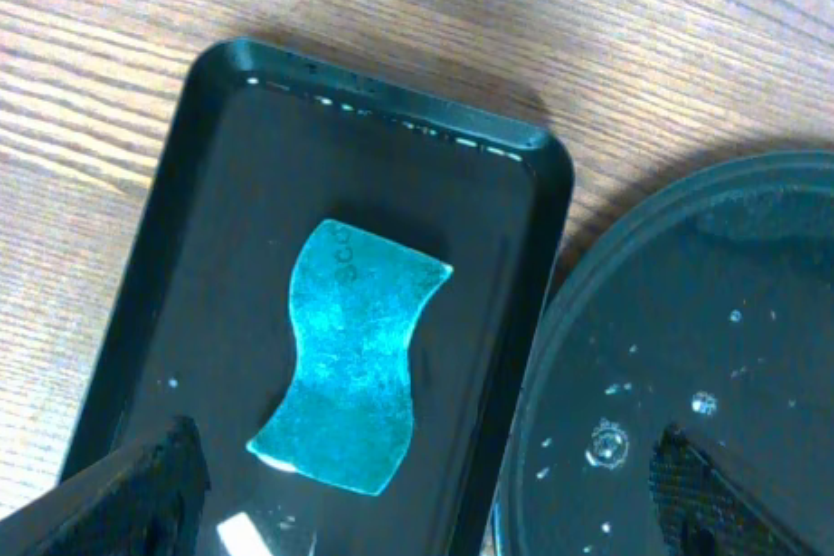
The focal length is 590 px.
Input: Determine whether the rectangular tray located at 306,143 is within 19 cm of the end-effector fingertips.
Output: No.
